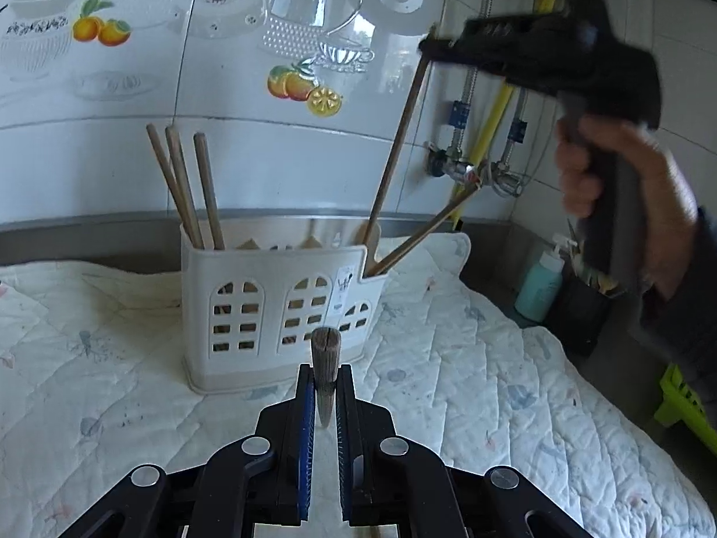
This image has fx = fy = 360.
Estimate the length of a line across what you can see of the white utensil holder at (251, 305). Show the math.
Physical size ≈ 15.4 cm
Opposite edges: (280, 217), (288, 379)
Apparent size = √((288 − 280)² + (379 − 217)²) = 162 px
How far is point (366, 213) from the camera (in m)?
0.514
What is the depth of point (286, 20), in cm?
32.0
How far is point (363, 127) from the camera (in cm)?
43.9
